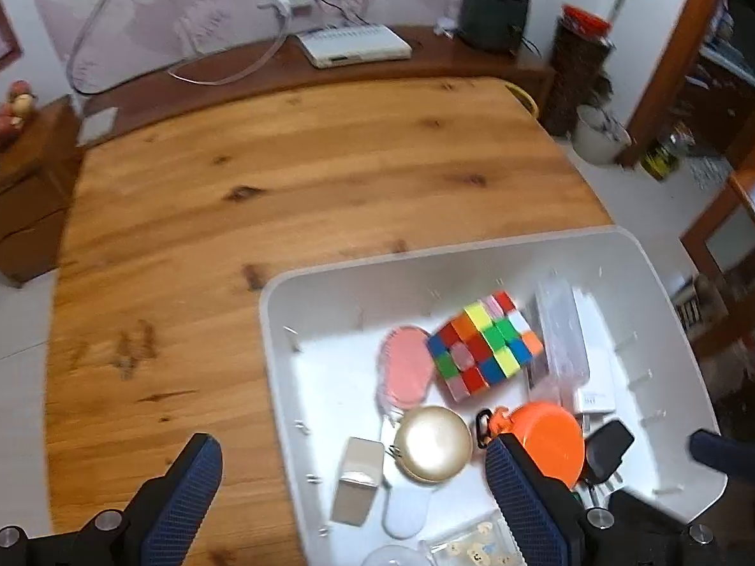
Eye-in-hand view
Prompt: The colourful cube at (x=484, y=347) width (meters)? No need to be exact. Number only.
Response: 0.05

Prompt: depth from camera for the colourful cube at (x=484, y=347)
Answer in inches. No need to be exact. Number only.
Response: 10

